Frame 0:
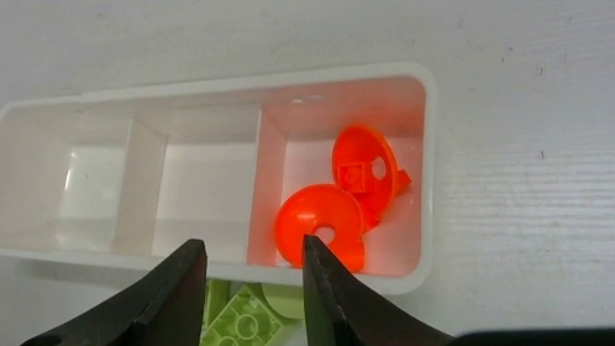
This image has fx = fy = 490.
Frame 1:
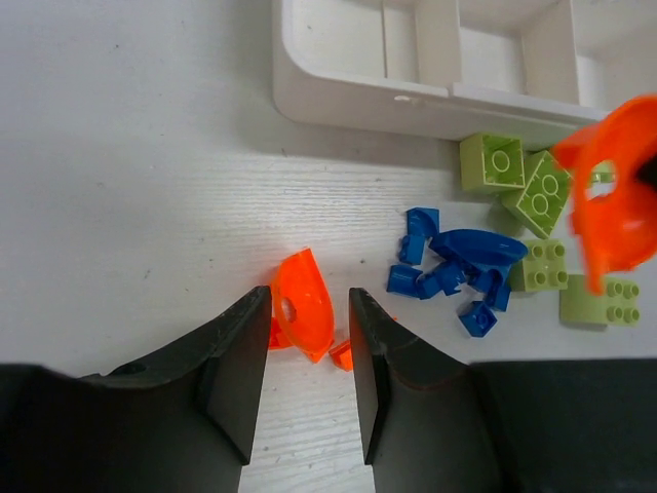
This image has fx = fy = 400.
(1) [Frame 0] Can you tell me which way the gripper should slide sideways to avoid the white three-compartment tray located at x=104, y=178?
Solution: Right.
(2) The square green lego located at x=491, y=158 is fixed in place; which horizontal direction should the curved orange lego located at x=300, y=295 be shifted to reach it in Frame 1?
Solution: Right.
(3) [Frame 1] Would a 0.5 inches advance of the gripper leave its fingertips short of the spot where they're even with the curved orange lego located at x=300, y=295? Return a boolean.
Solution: True
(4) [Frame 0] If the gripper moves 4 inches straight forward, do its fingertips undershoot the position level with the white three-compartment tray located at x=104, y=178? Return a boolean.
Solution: True
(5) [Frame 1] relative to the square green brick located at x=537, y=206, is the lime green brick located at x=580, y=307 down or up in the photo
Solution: Down.
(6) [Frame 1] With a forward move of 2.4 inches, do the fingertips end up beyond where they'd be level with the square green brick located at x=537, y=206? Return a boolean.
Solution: False
